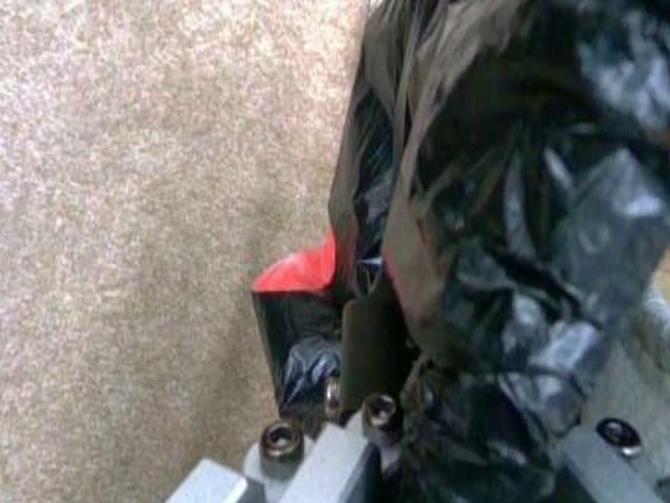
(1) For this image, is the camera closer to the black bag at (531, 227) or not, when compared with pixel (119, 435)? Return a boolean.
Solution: true
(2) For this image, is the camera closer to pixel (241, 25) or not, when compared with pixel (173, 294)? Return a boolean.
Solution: false
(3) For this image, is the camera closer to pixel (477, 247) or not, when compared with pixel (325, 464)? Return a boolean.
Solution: true
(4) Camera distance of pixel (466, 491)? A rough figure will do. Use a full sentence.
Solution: The camera sees pixel (466, 491) at a depth of 7 cm.
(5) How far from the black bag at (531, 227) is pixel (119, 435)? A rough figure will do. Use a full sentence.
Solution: Measured in 3D, the distance from pixel (119, 435) to the black bag at (531, 227) is 28 cm.
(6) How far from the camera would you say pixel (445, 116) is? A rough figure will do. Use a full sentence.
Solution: Looking through the camera, pixel (445, 116) is about 7 cm away.
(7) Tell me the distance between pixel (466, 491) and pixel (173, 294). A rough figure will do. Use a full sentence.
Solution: A string stretched from pixel (466, 491) to pixel (173, 294) would measure 27 cm.
